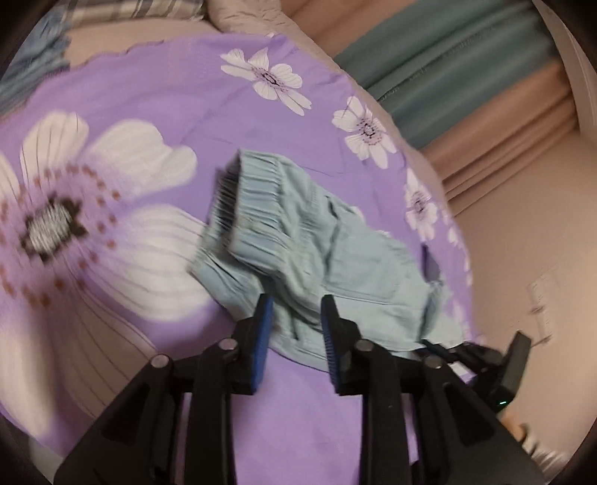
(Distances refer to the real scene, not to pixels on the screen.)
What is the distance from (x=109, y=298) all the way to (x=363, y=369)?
0.123 meters

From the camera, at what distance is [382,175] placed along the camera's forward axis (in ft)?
1.772

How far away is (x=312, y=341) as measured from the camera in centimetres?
15.7

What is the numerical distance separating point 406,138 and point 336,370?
4.905 feet

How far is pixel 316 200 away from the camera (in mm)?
168

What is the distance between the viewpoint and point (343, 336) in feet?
0.284

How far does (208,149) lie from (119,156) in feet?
0.279

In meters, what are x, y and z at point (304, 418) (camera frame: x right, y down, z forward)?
(0.004, 0.120, 0.126)

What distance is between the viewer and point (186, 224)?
140mm

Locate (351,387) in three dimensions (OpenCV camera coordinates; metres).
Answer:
(0.018, 0.049, 0.066)

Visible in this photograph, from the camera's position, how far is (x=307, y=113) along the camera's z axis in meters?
0.428

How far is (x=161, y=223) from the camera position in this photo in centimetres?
12.6

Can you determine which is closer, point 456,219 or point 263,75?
point 263,75

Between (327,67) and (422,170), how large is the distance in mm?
787

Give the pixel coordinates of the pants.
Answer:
(321,257)

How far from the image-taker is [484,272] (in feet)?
3.731

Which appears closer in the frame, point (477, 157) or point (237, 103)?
point (237, 103)

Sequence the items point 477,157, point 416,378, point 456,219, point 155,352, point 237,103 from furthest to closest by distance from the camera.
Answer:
point 456,219, point 477,157, point 237,103, point 155,352, point 416,378
